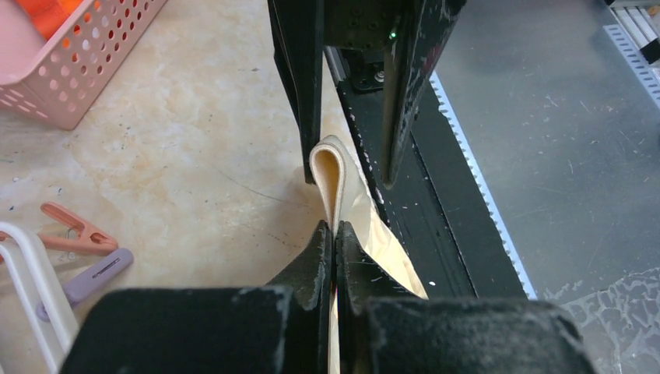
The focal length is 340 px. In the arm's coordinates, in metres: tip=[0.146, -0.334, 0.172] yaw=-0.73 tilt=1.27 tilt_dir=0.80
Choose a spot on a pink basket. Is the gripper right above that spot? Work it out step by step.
Pink basket: at (56, 73)
Spot straight below the gripper: (311, 279)
Offset right in the image ≈ -0.206 m
Offset up in the image ≈ 0.140 m
Image right, in the arm's axes = (cos(yaw), sin(yaw)) = (cos(-0.73), sin(-0.73)) = (0.745, -0.667)
Image up, in the arm's axes = (-sin(yaw), cos(yaw)) = (0.667, 0.745)
Move = offset right * image right + offset up * image up = -0.206 * (0.745, -0.667) + 0.140 * (0.667, 0.745) = (-0.060, 0.242) m
Target = tip + move = (0.146, -0.334) + (-0.060, 0.242) = (0.086, -0.092) m
Distance to move = sqrt((-0.060)^2 + 0.242^2) = 0.249 m
Lined up (within 0.02 m)? 0.249 >= 0.02, so no
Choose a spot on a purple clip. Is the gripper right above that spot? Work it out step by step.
Purple clip: at (88, 282)
Spot straight below the gripper: (311, 279)
Offset right in the image ≈ -0.157 m
Offset up in the image ≈ -0.012 m
Image right, in the arm's axes = (cos(yaw), sin(yaw)) = (cos(-0.73), sin(-0.73)) = (0.745, -0.667)
Image up, in the arm's axes = (-sin(yaw), cos(yaw)) = (0.667, 0.745)
Move = offset right * image right + offset up * image up = -0.157 * (0.745, -0.667) + (-0.012) * (0.667, 0.745) = (-0.125, 0.096) m
Target = tip + move = (0.146, -0.334) + (-0.125, 0.096) = (0.021, -0.238) m
Distance to move = sqrt((-0.125)^2 + 0.096^2) = 0.158 m
Lined up (within 0.02 m)? 0.158 >= 0.02, so no
